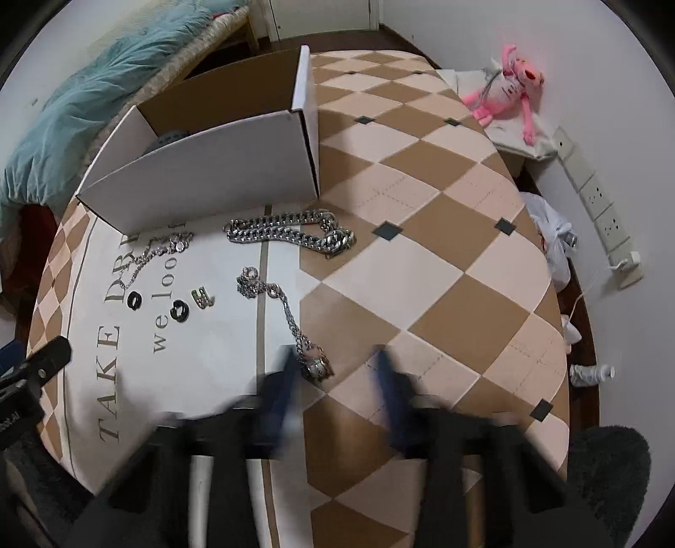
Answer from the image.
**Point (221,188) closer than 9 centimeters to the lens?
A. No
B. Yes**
A

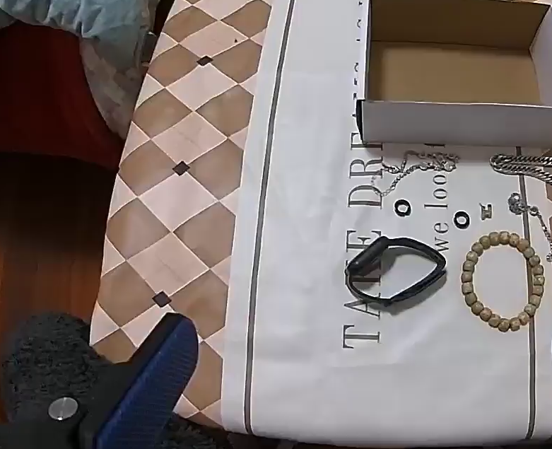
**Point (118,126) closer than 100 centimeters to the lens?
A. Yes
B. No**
A

